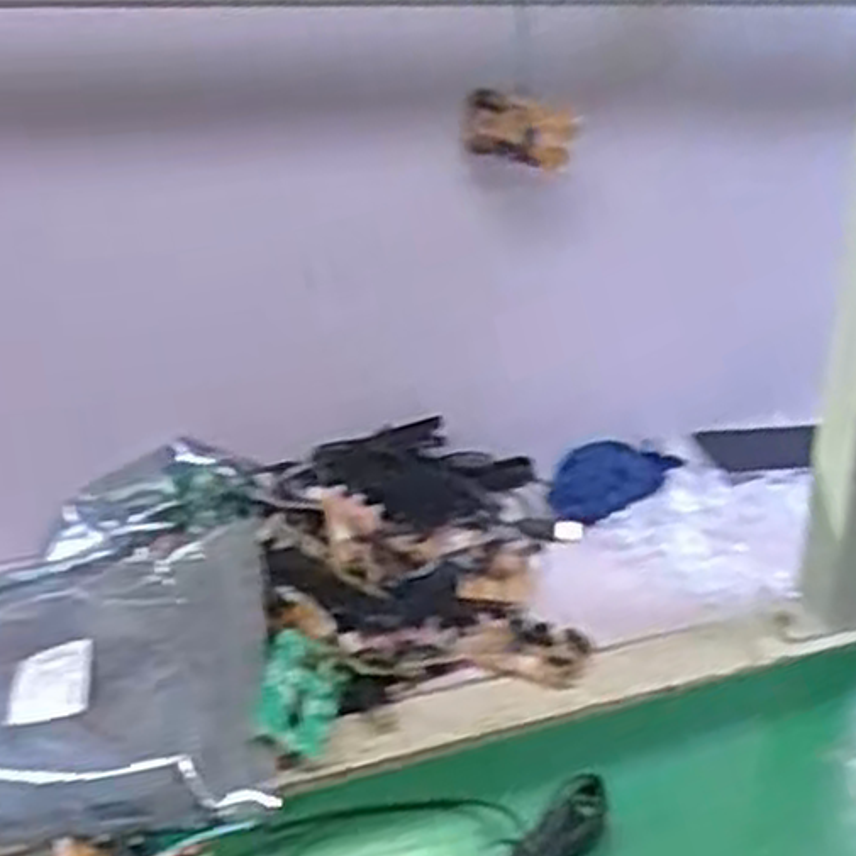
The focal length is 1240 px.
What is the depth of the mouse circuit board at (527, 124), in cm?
86.7
